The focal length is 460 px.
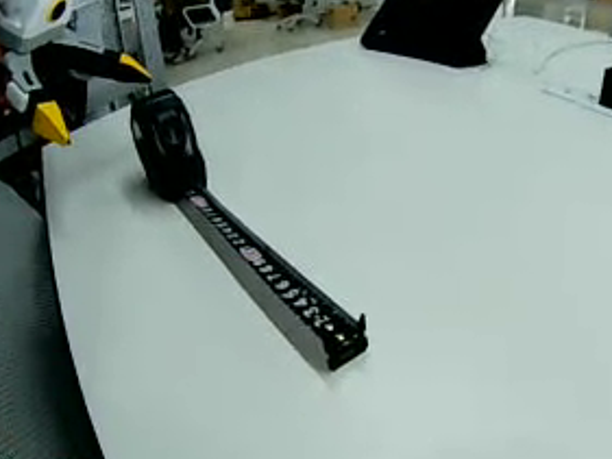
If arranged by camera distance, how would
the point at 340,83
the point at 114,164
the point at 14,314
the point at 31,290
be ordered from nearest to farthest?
the point at 14,314
the point at 31,290
the point at 114,164
the point at 340,83

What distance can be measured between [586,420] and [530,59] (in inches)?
24.32

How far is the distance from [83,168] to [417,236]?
394 millimetres

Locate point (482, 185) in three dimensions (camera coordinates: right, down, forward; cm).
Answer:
(13.5, -3.5, 33.7)

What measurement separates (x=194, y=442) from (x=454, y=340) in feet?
0.461

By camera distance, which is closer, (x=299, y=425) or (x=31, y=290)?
(x=299, y=425)

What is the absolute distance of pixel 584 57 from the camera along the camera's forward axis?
2.092ft

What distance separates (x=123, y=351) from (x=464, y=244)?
223 millimetres

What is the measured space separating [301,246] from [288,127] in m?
0.203

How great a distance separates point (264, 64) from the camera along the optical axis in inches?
27.81

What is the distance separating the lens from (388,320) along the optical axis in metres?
0.242

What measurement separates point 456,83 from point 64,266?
478 mm

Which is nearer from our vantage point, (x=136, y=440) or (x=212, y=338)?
(x=136, y=440)

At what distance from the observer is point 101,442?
7.96 inches

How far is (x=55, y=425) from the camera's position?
227 millimetres

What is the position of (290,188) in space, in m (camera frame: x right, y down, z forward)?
(-0.013, -0.033, 0.367)

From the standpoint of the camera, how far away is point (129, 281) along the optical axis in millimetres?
304

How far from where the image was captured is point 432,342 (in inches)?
8.85

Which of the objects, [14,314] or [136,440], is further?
[14,314]

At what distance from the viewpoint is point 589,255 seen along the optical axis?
0.257 meters

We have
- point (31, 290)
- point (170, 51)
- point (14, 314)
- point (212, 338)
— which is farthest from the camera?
point (170, 51)

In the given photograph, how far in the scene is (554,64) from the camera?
60.0 cm

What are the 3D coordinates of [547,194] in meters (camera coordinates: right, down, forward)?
(0.183, -0.030, 0.317)
